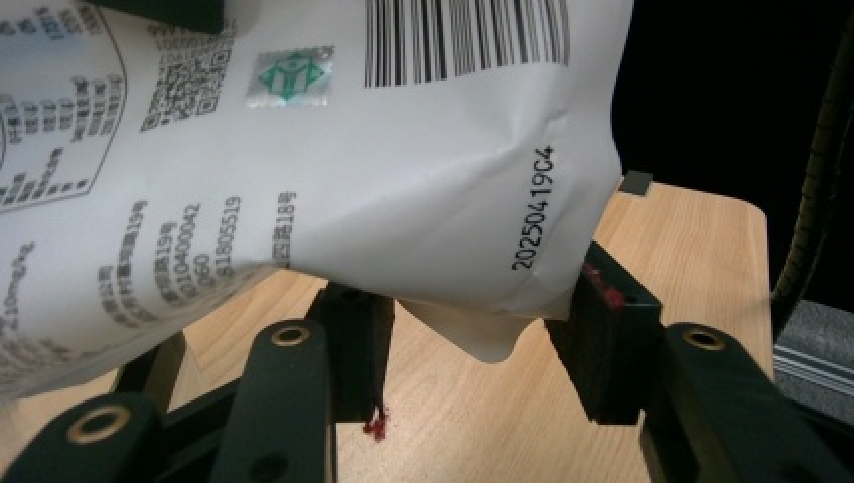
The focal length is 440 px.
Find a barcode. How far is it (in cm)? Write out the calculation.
Pixel: (438, 39)
Endpoints: (367, 43), (568, 43)
Apparent span = 568 - 367 = 201 px
Actual span: about 2.6 cm
Depth = focal length * actual span / apparent span = 440 * 2.6 / 201 = 5.7 cm
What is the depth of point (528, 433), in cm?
17.9
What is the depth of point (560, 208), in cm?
6.0
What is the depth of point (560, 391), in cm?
19.6
